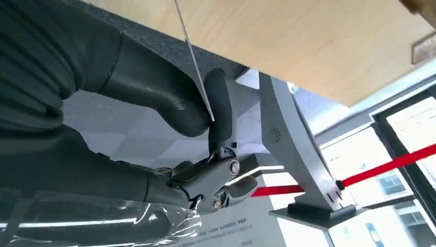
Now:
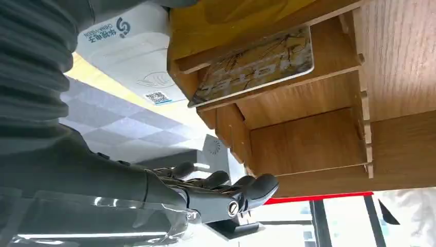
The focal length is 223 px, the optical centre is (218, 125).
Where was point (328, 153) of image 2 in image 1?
out of view
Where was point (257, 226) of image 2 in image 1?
[354, 209]
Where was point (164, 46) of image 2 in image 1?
out of view
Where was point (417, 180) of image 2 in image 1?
out of view
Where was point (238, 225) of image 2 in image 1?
[331, 210]
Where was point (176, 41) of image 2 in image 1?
out of view
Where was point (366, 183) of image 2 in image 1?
out of view
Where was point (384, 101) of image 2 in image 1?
out of view
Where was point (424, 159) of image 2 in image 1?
out of view
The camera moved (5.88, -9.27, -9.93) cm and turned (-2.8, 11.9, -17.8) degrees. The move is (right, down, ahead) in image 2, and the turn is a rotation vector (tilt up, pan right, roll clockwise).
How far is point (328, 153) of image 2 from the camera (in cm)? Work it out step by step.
In image 1: out of view, so can't triangulate
Depth by eye ≈ 19.2 cm
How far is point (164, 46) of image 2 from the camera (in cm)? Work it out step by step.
In image 1: out of view, so can't triangulate
Depth by eye ≈ 17.1 cm
